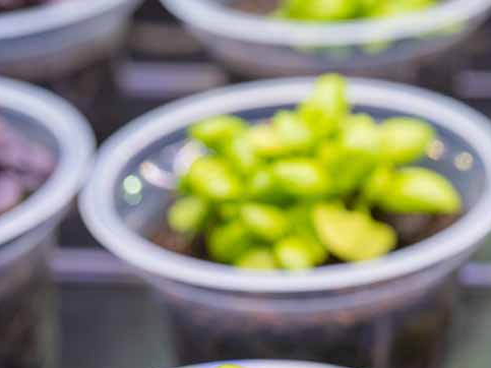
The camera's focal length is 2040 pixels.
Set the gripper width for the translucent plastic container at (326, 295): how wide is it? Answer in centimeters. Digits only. 8.7
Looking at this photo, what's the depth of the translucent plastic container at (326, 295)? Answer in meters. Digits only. 0.452
